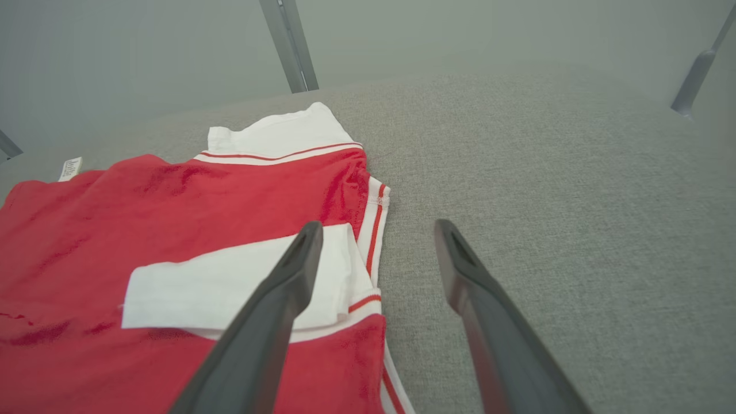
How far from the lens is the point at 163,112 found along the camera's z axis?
712 mm

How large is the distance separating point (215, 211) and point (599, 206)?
0.899ft

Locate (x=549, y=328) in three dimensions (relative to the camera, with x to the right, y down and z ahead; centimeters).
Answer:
(9.1, 6.1, 13.8)

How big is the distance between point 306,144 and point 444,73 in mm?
218

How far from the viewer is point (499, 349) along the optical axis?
6.1 centimetres

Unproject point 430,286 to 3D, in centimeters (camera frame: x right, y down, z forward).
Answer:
(3.6, 4.6, 16.0)

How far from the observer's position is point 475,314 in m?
0.07

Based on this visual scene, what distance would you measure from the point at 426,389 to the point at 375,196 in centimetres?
12.1

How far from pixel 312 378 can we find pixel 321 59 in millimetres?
645

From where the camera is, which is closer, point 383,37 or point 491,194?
point 491,194

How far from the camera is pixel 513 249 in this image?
0.17 metres

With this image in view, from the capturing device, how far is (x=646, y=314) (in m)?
0.13

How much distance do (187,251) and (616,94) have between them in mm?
413

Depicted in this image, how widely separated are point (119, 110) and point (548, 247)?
0.96 meters

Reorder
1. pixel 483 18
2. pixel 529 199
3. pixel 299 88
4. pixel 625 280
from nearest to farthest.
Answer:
pixel 625 280 → pixel 529 199 → pixel 483 18 → pixel 299 88

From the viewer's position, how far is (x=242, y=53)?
2.022 ft

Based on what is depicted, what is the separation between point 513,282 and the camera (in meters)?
0.15

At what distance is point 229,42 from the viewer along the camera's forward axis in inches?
23.62

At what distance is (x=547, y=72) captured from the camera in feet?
1.08

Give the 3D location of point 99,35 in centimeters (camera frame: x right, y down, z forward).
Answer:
(-58.6, -37.5, 58.7)

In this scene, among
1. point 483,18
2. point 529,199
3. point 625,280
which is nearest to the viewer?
point 625,280

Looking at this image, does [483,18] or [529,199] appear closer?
[529,199]
